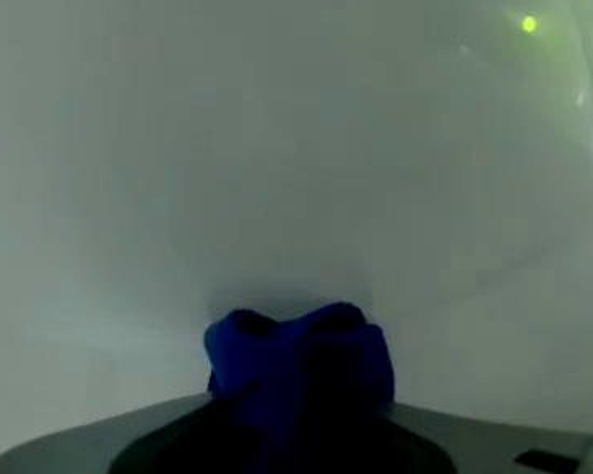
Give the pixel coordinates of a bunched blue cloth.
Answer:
[296,362]

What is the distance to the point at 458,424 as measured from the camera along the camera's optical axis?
0.051m

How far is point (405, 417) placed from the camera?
60 mm

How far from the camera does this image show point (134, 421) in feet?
0.164

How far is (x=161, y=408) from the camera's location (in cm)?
6.3

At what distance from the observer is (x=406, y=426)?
5.4 centimetres

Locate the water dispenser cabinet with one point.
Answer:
(238, 116)

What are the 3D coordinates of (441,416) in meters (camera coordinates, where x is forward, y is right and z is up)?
(0.058, 0.045, -0.052)

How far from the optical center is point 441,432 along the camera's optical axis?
0.158 ft

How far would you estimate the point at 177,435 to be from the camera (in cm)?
4.9

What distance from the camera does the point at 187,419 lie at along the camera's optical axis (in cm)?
5.9
